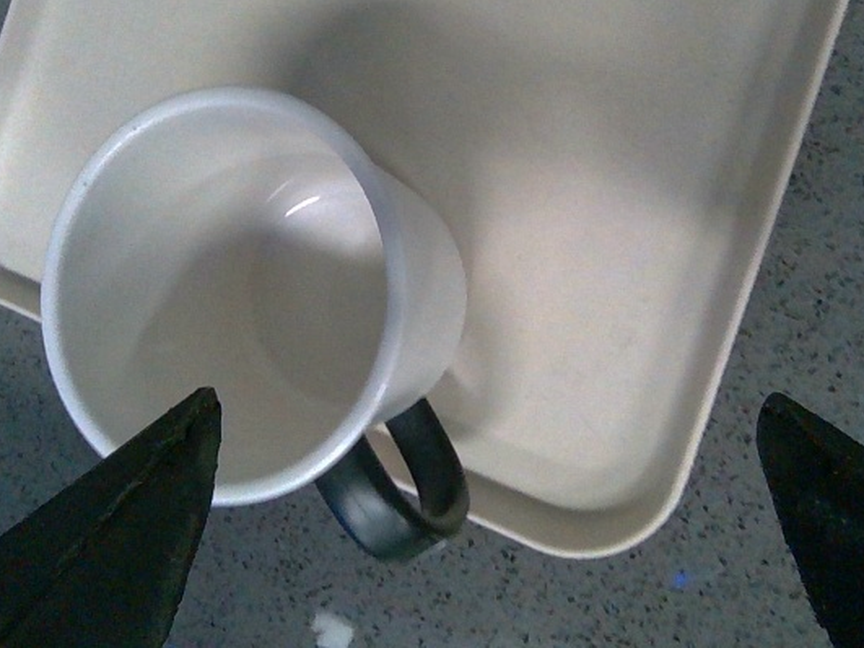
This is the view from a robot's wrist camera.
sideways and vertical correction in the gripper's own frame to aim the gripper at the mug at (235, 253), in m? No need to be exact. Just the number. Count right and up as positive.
[-0.08, -0.04]

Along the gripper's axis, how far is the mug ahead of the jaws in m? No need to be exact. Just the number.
0.12

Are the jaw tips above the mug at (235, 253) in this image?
no

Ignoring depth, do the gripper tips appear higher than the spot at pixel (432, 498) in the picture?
yes

